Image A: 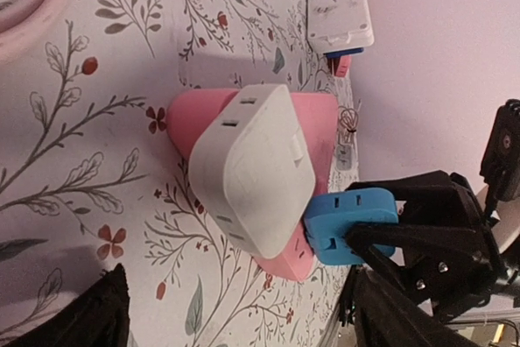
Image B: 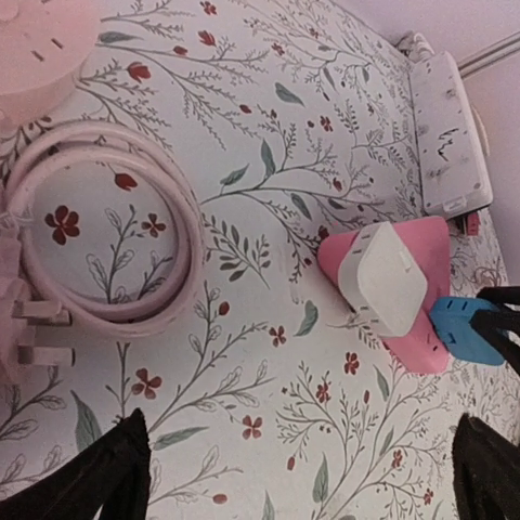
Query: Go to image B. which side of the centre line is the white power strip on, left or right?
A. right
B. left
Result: A.
